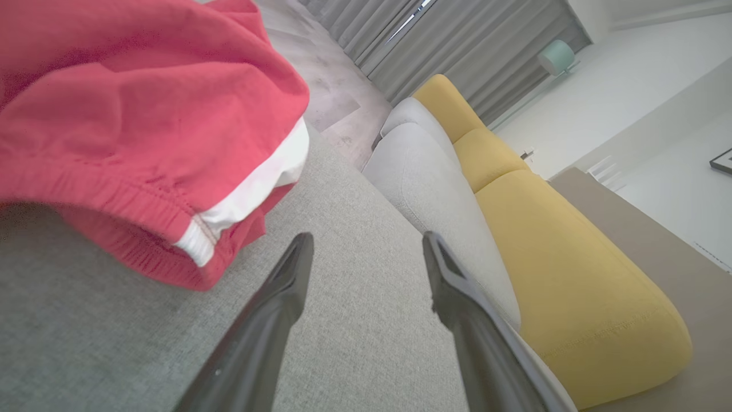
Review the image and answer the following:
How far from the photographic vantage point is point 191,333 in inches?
5.59

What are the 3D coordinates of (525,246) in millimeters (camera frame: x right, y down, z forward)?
(616, 111, 1072)

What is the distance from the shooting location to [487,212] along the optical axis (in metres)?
1.445

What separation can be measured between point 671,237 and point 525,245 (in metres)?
0.543

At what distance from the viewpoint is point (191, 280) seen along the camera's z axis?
5.55 inches

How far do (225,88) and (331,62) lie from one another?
2638 mm

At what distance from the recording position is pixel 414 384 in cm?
23.2

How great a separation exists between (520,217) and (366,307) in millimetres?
1205

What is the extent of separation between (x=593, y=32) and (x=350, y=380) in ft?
13.918

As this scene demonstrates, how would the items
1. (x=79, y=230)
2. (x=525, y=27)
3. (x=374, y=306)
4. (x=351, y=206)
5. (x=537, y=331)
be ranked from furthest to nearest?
(x=525, y=27), (x=537, y=331), (x=351, y=206), (x=374, y=306), (x=79, y=230)

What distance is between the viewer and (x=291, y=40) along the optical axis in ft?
6.447

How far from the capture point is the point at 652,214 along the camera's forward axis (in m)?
1.399

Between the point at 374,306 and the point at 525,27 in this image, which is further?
the point at 525,27

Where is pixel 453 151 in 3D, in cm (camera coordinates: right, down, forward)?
(65.0, -49.7, 206.9)

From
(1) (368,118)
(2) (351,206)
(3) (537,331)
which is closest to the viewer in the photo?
(2) (351,206)

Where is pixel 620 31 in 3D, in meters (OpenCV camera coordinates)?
(2.557, -1.880, 2.641)

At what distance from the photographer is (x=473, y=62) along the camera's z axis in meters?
3.200

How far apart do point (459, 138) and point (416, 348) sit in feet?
9.038

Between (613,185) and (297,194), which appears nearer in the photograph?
(297,194)

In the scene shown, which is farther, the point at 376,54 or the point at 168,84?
the point at 376,54

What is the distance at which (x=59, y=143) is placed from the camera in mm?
97

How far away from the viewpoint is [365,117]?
86.55 inches

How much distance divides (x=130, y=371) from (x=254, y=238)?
0.087m
